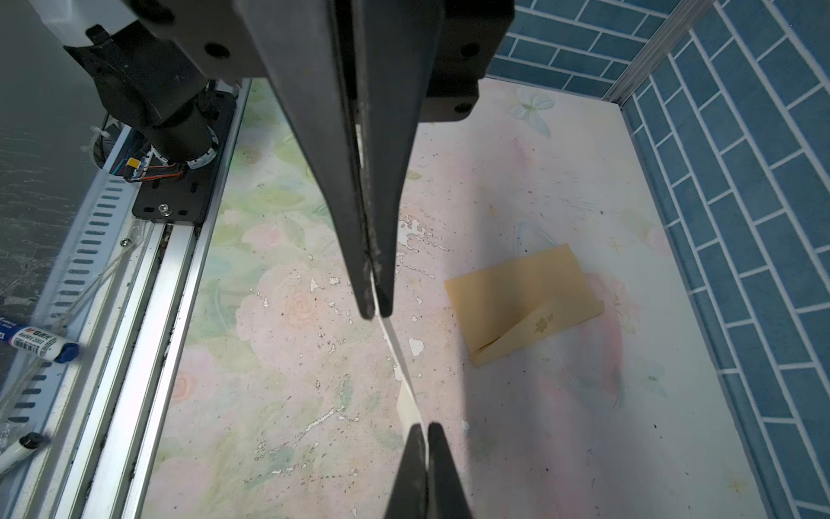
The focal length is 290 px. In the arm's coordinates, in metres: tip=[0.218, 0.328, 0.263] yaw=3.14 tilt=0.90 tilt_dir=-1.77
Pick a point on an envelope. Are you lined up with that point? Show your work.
Envelope: pixel (521, 292)
Spot straight below the gripper: (365, 416)
Offset right in the image ~ 0.209 m
Offset up in the image ~ 0.147 m
Image right, in the arm's axes = (cos(yaw), sin(yaw)) = (cos(3.14), sin(3.14)) = (-1.000, 0.002)
Image up, in the arm's axes = (-sin(yaw), cos(yaw)) = (-0.002, -1.000)
Move = offset right * image right + offset up * image up = 0.209 * (-1.000, 0.002) + 0.147 * (-0.002, -1.000) = (-0.209, -0.147) m
Target = tip + move = (0.218, 0.328) + (-0.209, -0.147) = (0.009, 0.181) m
Length of the move = sqrt((-0.209)**2 + (-0.147)**2) = 0.256 m
Lined up (within 0.02 m)? 0.256 >= 0.02, so no
